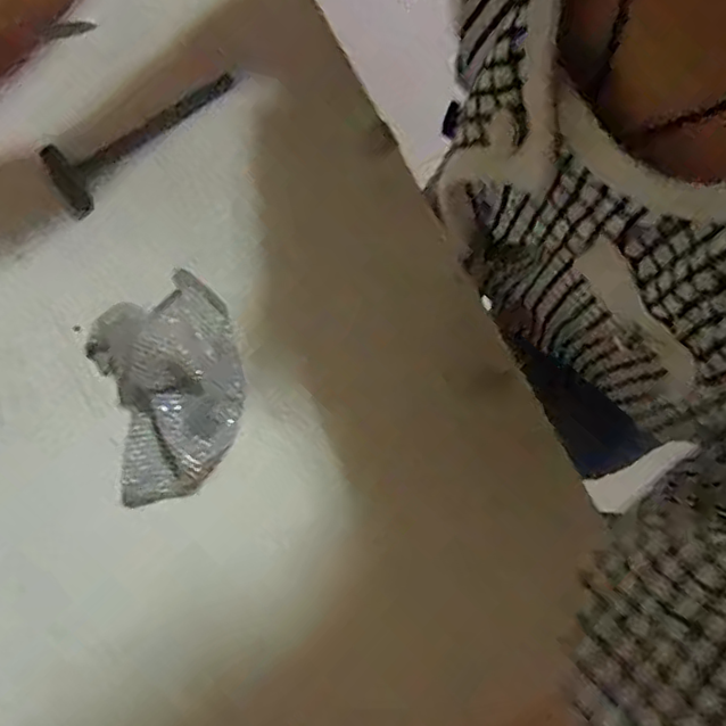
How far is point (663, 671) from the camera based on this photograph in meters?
0.218

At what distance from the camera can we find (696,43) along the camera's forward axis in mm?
194

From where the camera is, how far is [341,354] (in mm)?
460

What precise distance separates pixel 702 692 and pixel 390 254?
32.5cm

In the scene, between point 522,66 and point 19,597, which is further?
point 19,597

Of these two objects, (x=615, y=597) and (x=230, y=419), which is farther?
(x=230, y=419)

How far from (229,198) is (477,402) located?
214 millimetres

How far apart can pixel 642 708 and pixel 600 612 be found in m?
0.031

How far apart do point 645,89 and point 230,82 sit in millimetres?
332

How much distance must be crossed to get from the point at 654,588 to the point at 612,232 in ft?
0.399

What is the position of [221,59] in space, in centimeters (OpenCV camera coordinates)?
(-9.8, -21.0, 47.1)

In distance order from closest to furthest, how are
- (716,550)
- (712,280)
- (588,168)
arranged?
(716,550) → (712,280) → (588,168)

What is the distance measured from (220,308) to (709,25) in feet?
1.029

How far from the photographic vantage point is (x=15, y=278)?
44.3cm

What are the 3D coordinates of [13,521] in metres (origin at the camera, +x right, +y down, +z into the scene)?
(-0.214, 0.097, 0.416)

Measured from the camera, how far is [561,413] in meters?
0.399

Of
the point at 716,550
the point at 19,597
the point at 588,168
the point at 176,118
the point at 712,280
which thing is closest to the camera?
the point at 716,550

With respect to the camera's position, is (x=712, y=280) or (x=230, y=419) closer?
(x=712, y=280)

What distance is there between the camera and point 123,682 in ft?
1.309

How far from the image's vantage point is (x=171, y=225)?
454 millimetres

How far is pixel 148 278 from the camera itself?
1.447ft

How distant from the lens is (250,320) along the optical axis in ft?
1.462

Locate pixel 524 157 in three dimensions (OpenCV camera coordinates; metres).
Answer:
(0.061, -0.078, 0.259)
